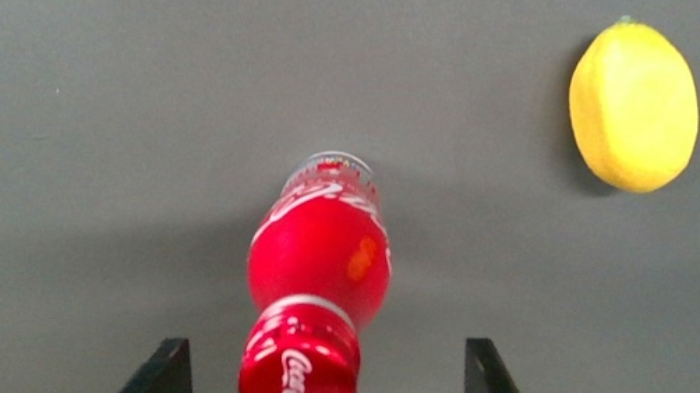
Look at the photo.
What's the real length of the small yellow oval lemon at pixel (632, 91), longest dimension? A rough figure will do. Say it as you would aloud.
Eighty-five millimetres.
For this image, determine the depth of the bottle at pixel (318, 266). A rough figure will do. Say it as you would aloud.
One hundred forty-nine millimetres.
